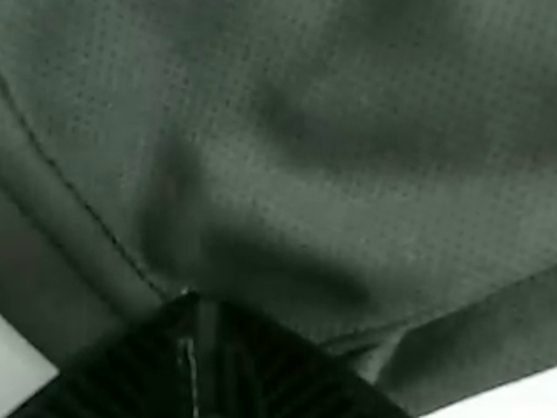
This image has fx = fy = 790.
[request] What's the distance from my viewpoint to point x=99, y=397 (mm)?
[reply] approx. 98 mm
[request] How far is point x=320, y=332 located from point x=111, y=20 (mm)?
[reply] approx. 54 mm
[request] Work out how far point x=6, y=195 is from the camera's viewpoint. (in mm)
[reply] approx. 110 mm
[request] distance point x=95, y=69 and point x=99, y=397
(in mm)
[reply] approx. 43 mm
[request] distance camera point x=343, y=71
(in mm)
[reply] approx. 106 mm
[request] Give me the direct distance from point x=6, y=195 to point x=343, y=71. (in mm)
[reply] approx. 50 mm
